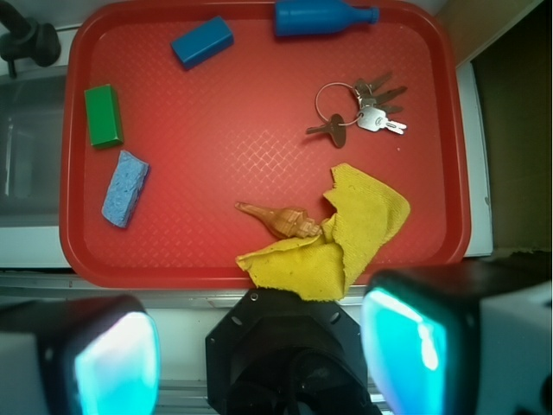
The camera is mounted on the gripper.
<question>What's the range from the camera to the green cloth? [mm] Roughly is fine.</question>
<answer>Not in view.</answer>
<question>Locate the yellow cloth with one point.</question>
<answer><346, 241></answer>
